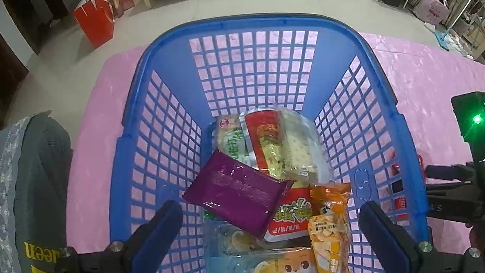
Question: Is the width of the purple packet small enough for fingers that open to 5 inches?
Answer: yes

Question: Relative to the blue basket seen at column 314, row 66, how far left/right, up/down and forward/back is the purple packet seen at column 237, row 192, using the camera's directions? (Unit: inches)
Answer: left by 2.7 inches, down by 4.4 inches, back by 1.1 inches

